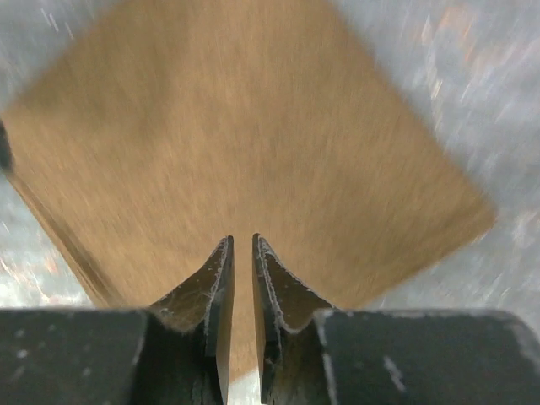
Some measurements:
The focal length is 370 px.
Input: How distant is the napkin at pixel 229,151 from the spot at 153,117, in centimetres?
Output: approximately 5.7 cm
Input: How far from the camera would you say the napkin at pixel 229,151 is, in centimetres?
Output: approximately 23.2 cm
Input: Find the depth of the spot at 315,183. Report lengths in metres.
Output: approximately 0.226 m
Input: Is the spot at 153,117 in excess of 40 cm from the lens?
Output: no
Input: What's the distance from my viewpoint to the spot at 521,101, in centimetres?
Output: approximately 20.5 cm
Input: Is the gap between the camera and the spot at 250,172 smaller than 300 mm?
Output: yes
